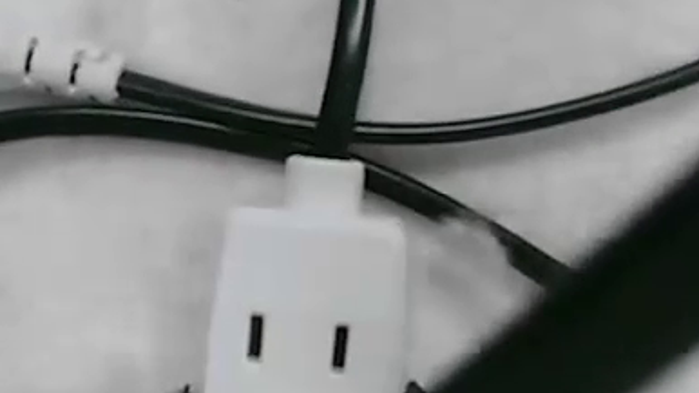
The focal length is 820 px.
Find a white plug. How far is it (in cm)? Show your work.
Position in the image: (308, 330)
Opposite edges: (207, 366), (405, 379)
Size in pixels = sqrt((405 - 207)^2 + (379 - 366)^2) = 198 px
True size ≈ 2.6 cm
Distance from the camera = focal length * true size / size in pixels = 820 * 2.6 / 198 = 10.8 cm
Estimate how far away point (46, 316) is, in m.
0.139
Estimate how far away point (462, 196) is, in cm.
12.9
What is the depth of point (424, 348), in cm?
13.2
